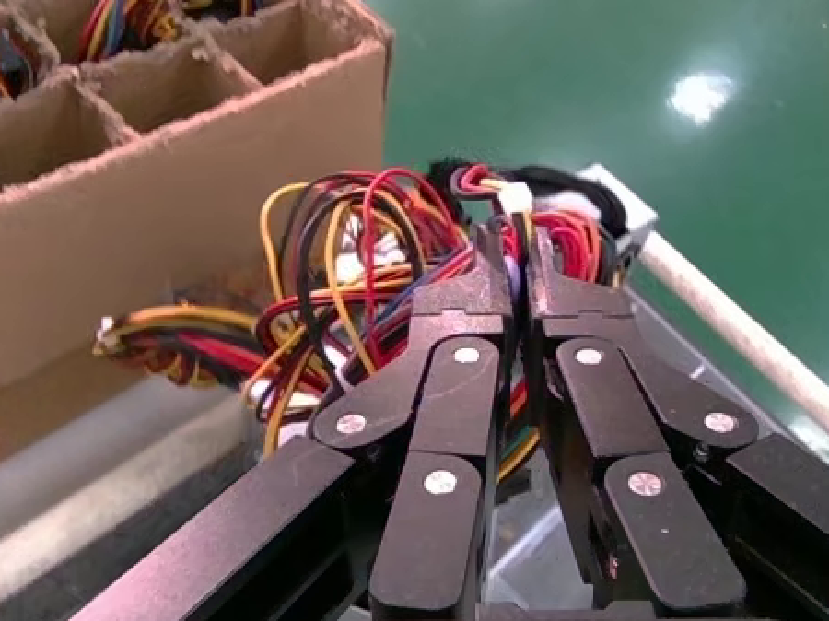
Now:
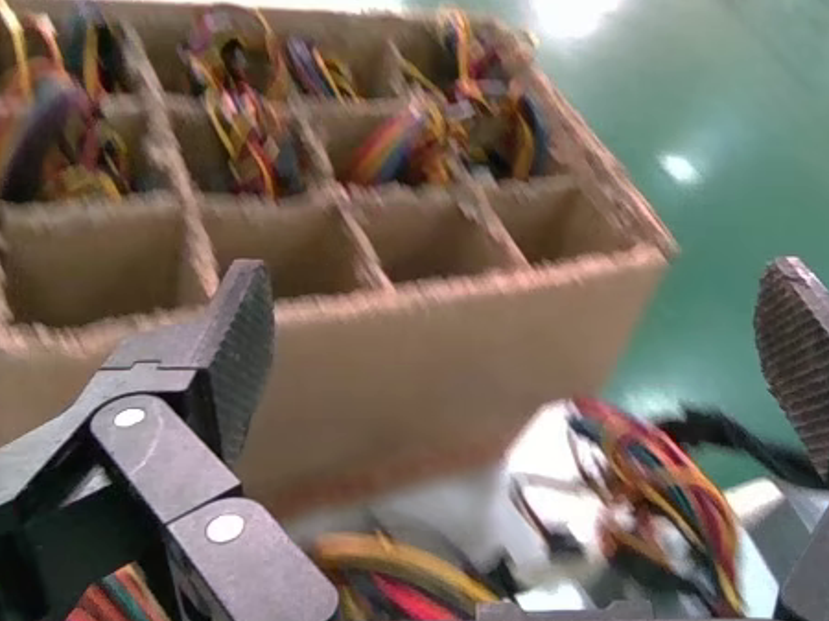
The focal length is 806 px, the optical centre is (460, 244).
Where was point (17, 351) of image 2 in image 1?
out of view
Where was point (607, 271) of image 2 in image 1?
[330, 70]
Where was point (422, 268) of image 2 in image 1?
[174, 113]
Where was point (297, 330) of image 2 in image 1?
[55, 191]
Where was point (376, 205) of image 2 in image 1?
[107, 72]
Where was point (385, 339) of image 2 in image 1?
[142, 182]
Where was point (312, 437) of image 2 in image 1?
[117, 285]
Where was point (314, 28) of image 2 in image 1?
out of view
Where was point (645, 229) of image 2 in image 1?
[363, 25]
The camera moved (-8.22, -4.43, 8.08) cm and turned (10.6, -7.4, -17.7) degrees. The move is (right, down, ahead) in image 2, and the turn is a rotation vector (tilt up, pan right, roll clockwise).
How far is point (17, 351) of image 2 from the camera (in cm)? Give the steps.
In image 1: out of view, so can't triangulate
Depth by eye ≈ 32.3 cm
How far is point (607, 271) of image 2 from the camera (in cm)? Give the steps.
In image 1: (330, 70)
Lens distortion: small
Without the rotation = (330, 70) rotated by (-10.6, 7.4, 17.7) degrees = (470, 206)
Disparity in x = 470 − 607 = -137 px
Pixels from centre = 470 − 460 = 10 px
Depth = (focal length × move right − pixels from centre × move ahead) / disparity = (806 × (-8.22) − 10 × 8.08) / (-137) = (-6625.32 − 80.8) / (-137) = -6706.12 / (-137) = 48.9 cm
